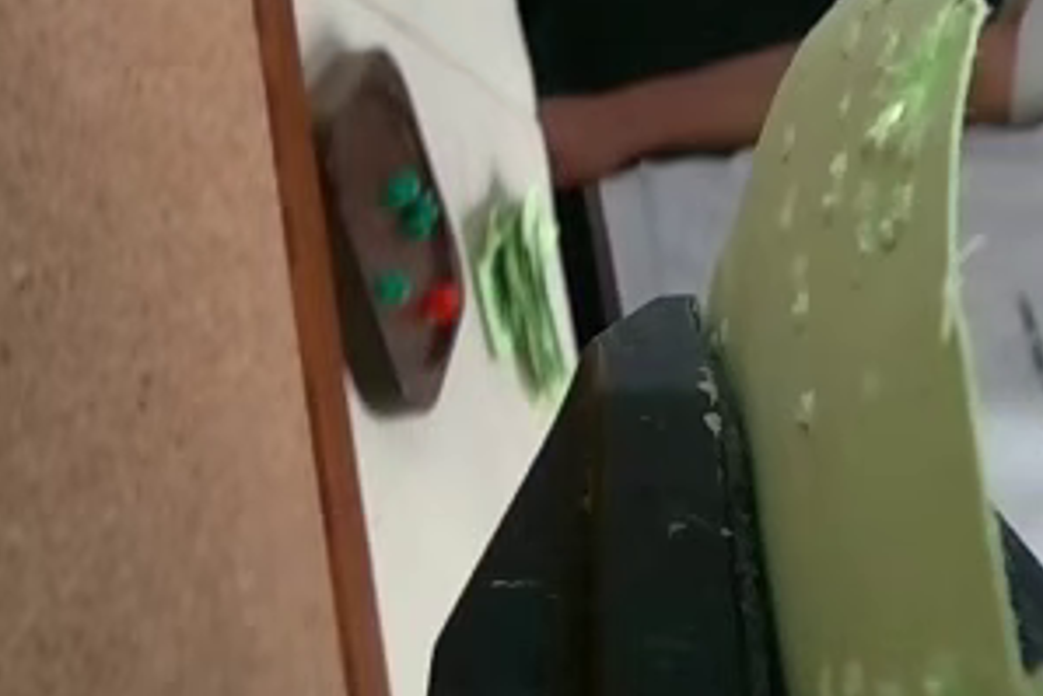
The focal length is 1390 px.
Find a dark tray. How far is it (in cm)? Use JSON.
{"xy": [362, 110], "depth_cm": 37.2}
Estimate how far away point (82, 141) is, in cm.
22.5
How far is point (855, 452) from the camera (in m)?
0.063
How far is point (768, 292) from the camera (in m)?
0.077
